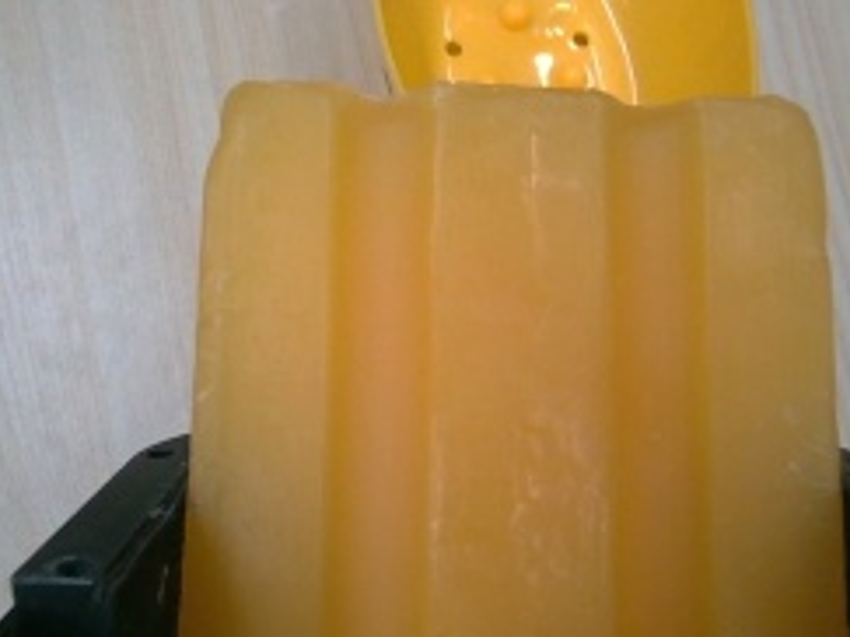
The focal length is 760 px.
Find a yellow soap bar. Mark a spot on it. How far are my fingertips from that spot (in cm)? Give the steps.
Where the fingertips would meet: at (482, 463), depth ≈ 11.2 cm
Yellow soap bar: at (512, 596), depth ≈ 7.3 cm
Ahead = object depth − fingertip depth = 7.3 − 11.2 = -3.9 cm
Right of the fingertips ≈ 0.0 cm
Down from the fingertips ≈ 1.0 cm
Straight-line distance = √(ahead² + right² + down²) = √((-3.9)² + 0.0² + 1.0²) = 4.0 cm
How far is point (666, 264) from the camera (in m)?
0.079
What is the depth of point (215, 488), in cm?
7.6
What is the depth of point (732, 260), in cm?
7.9
